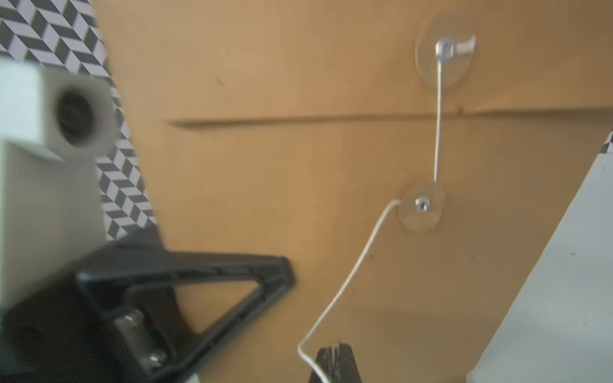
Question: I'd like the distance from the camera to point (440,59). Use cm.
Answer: 9.2 cm.

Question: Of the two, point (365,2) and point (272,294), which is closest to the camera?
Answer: Point (365,2).

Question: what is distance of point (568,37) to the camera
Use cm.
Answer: 9.7 cm.

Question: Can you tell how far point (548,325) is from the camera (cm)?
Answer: 28.4 cm.

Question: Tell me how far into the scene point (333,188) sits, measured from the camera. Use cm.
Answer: 10.7 cm.

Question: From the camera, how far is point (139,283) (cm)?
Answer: 10.0 cm.

